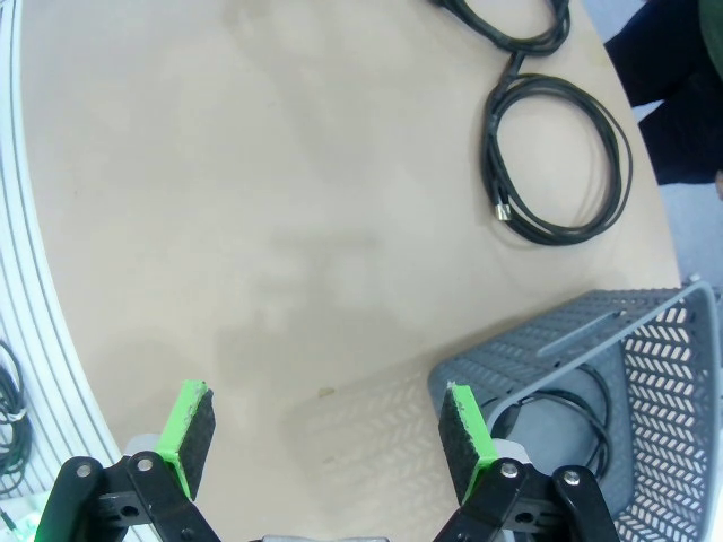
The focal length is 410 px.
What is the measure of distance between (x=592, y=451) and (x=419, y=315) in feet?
0.806

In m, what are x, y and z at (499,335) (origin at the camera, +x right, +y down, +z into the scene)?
(0.117, 0.046, 0.333)

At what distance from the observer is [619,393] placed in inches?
13.98

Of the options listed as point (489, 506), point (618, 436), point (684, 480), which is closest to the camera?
point (489, 506)

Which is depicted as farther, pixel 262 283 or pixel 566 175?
pixel 566 175

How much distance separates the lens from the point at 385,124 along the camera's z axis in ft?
1.030

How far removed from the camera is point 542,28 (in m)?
0.337

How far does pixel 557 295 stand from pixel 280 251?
244 mm

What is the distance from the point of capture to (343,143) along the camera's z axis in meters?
0.309

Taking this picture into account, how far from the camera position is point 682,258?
1408 millimetres

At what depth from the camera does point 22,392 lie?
388mm

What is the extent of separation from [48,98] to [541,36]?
0.468m

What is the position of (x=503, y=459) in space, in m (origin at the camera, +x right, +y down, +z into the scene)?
(0.034, 0.043, 0.089)

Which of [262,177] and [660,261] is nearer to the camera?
[262,177]

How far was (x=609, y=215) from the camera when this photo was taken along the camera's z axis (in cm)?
34.0

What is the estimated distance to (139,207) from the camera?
28.6 centimetres

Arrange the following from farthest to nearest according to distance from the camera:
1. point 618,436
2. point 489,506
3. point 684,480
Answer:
point 618,436, point 684,480, point 489,506

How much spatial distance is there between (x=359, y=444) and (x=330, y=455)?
0.085ft

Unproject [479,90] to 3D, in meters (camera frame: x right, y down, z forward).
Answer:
(0.104, -0.168, 0.326)

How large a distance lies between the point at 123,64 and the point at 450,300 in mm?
347

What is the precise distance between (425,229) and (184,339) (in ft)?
0.679

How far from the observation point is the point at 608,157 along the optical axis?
350 millimetres
